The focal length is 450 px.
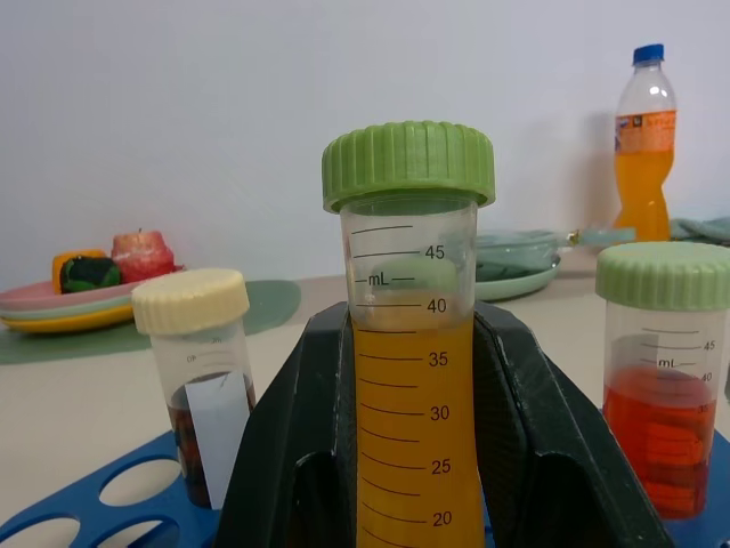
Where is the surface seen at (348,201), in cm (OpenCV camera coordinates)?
(-0.3, -1.4, 8.3)

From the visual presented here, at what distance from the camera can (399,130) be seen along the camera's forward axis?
0.07m

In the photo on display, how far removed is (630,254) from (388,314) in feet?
0.26

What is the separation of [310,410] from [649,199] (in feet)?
1.93

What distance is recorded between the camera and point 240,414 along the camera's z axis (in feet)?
0.48

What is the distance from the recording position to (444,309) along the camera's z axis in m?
0.08

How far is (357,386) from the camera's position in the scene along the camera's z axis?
0.291 feet

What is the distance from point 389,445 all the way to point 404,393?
1.1 centimetres

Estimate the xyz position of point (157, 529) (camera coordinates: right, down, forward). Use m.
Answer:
(-0.067, 0.082, 0.144)

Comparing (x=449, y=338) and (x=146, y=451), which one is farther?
(x=146, y=451)

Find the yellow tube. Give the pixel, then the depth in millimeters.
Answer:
(411, 344), 82 millimeters

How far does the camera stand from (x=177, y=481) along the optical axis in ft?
0.52

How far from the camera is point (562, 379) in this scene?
0.07 meters

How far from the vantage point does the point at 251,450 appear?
0.203 ft

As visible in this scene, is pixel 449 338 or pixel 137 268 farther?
pixel 137 268

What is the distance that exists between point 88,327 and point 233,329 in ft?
1.28

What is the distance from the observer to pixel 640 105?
1.695ft

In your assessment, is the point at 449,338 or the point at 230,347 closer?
the point at 449,338
